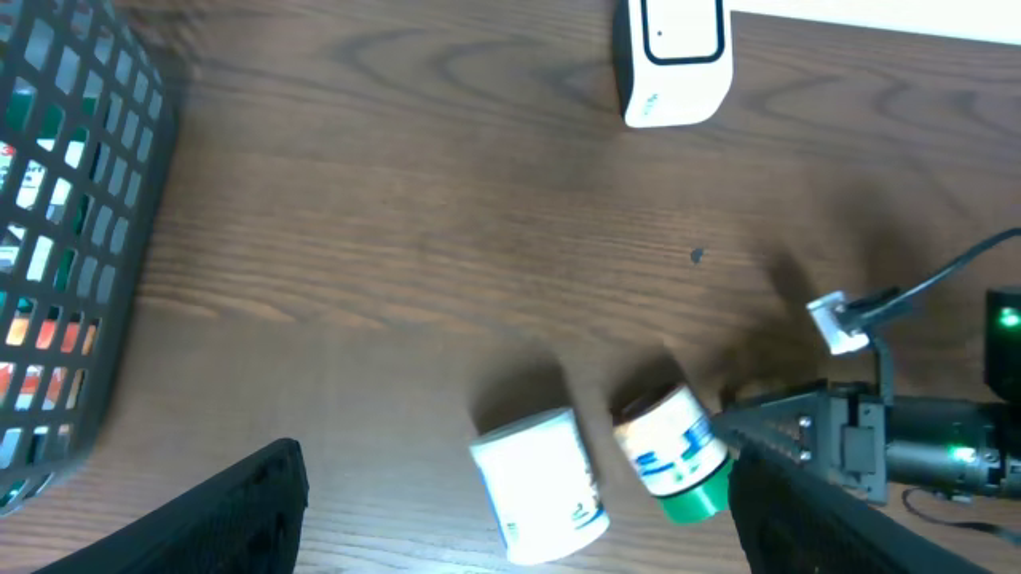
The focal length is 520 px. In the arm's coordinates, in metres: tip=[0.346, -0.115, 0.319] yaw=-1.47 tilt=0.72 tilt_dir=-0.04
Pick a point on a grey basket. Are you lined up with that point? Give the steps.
Grey basket: pixel (86, 106)
Going straight down, the gripper lands at: (463, 431)
Error right in the picture ≈ -0.255 m
Error up in the picture ≈ 0.205 m
Picture right, in the arm's axes = (cos(yaw), sin(yaw)) = (cos(-1.47), sin(-1.47)) = (0.101, -0.995)
Picture up, in the arm's axes = (-sin(yaw), cos(yaw)) = (0.995, 0.101)
Move = error right × picture right + error up × picture up = -0.255 × (0.101, -0.995) + 0.205 × (0.995, 0.101) = (0.178, 0.274) m
Target = tip + move = (0.346, -0.115) + (0.178, 0.274) = (0.524, 0.159) m
Length of the move = √(0.178² + 0.274²) = 0.327 m
Lined up (within 0.02 m)? 0.327 ≥ 0.02, so no
